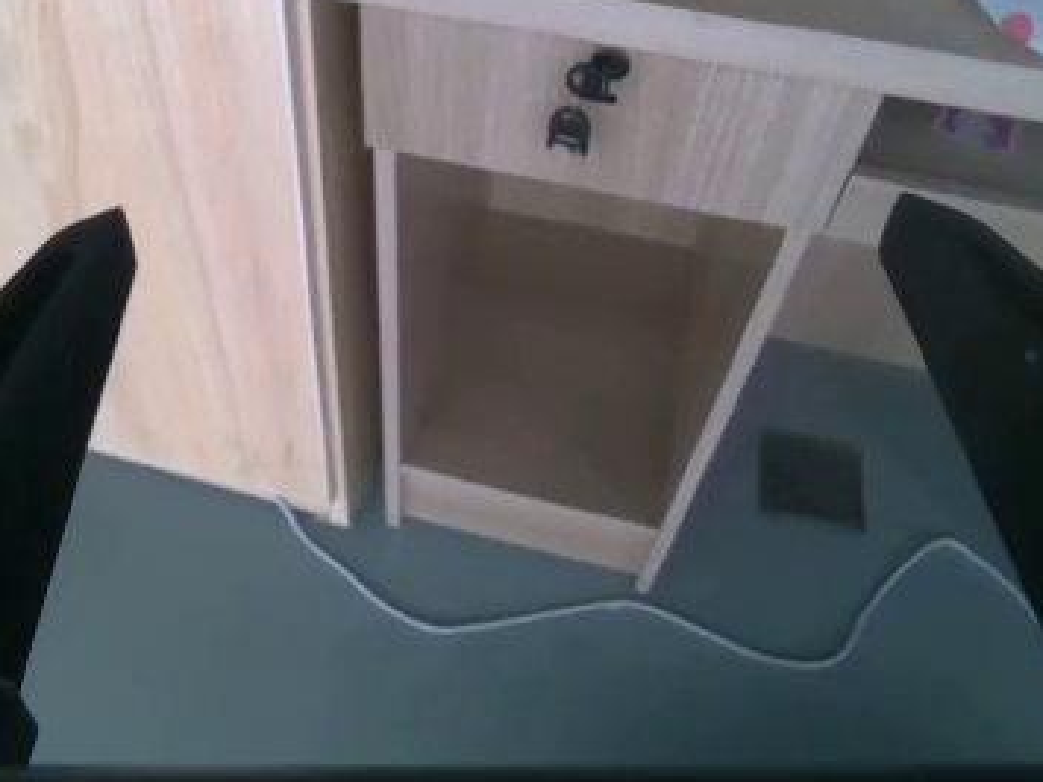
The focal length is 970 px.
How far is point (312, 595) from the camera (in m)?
0.956
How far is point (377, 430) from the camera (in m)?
0.933
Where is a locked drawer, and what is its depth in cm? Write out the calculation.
Pixel: (718, 139)
Edges: (366, 74), (851, 164)
Size in pixels = sqrt((851 - 366)^2 + (164 - 74)^2) = 493 px
Physical size ≈ 27.4 cm
Depth = focal length * physical size / size in pixels = 970 * 27.4 / 493 = 53.9 cm
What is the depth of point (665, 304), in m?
1.032
